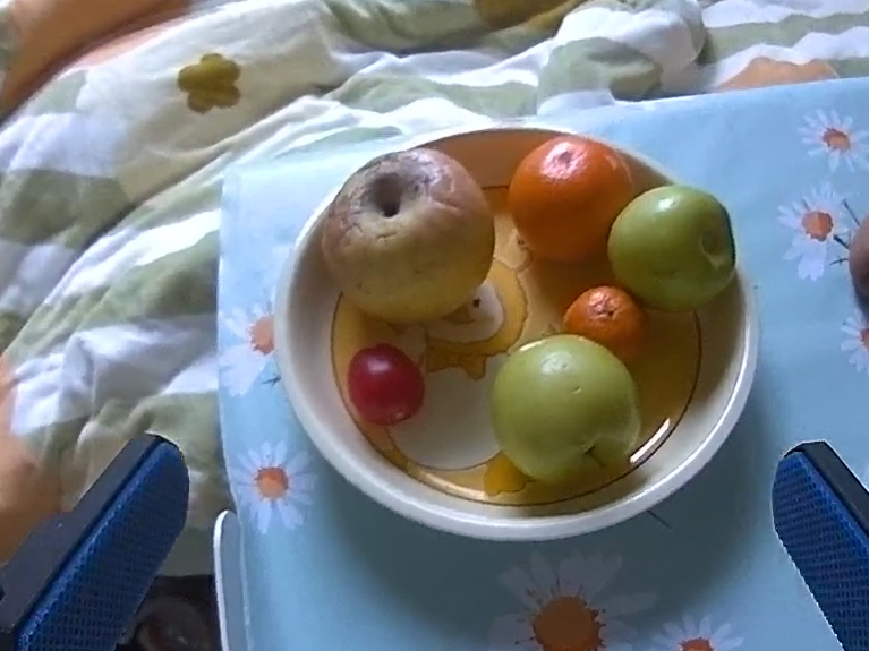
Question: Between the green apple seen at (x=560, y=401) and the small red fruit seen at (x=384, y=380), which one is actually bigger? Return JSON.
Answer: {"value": "green apple"}

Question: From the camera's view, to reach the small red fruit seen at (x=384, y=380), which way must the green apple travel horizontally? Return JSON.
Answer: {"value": "left"}

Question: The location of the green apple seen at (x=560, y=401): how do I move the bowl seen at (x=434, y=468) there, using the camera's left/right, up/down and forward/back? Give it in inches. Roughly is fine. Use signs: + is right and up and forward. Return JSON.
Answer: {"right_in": 2, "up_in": 1, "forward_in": -1}

